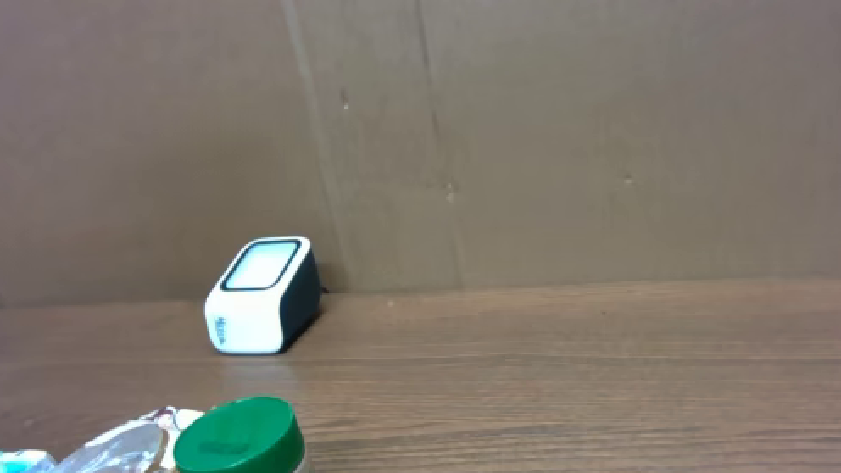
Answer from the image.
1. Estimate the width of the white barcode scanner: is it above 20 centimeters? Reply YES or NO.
NO
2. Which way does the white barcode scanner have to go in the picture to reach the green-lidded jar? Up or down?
down
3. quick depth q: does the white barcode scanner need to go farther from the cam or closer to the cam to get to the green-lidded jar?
closer
